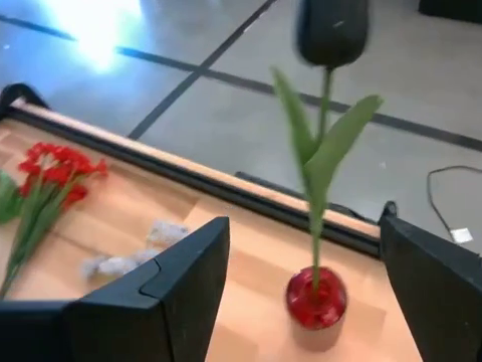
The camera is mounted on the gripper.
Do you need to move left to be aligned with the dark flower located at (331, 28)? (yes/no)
No.

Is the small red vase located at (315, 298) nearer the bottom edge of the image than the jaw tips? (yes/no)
Yes.

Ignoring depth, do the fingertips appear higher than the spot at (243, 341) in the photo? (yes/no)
Yes.

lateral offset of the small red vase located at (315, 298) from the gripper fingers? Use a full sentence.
For the fingers to line up with the small red vase located at (315, 298), the hand should shift 1.5 centimetres to the right.

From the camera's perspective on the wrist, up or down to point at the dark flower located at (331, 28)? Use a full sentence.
Per the wrist feed, pointing the jaws at the dark flower located at (331, 28) needs a move up.

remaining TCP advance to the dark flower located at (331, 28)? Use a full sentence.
Ignoring sideways offset, the dark flower located at (331, 28) is ahead of the fingertips along the approach axis by 5.6 centimetres.

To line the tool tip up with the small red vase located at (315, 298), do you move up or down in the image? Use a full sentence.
Per the wrist feed, pointing the jaws at the small red vase located at (315, 298) needs a move down.

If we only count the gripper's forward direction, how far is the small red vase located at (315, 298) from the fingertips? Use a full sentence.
The small red vase located at (315, 298) lies ahead of the gripper tips, along the gripper axis, by 11.5 centimetres.

